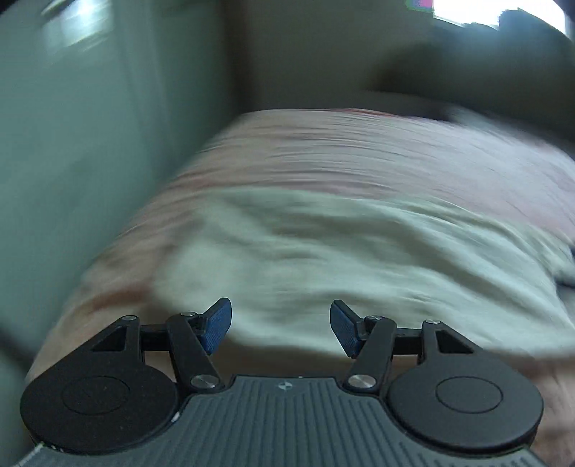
Question: Where along the depth axis is the pants at (x=323, y=259), counting from the camera? Tell me briefly.
Answer: 276 millimetres.

Question: what depth is the pale greenish wall at (x=90, y=143) at
Tell me briefly.
Answer: Approximately 533 millimetres.

Question: How far is the point at (x=325, y=58) from where the picture was taken? Tell me briefly.
Answer: 1243 millimetres from the camera.

